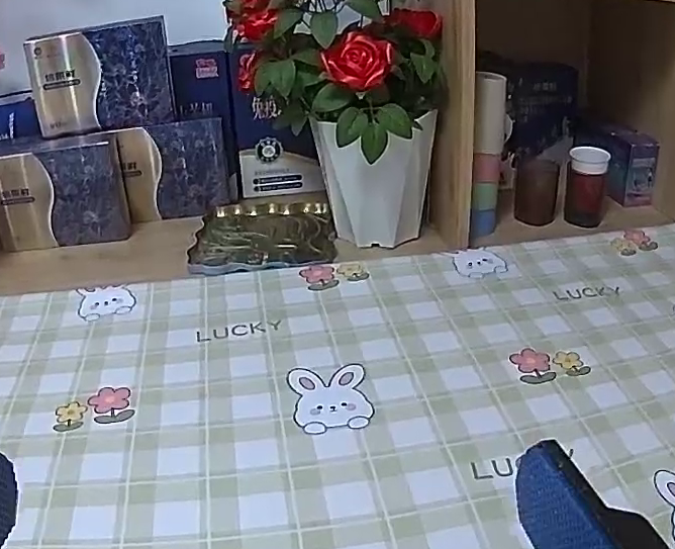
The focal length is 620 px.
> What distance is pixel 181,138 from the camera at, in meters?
0.926 m.
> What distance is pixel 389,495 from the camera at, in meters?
0.458 m.
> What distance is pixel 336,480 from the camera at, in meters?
0.472 m.
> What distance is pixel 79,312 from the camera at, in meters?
0.693 m.
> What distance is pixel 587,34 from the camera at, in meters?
1.087 m.
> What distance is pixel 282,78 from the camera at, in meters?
0.703 m.
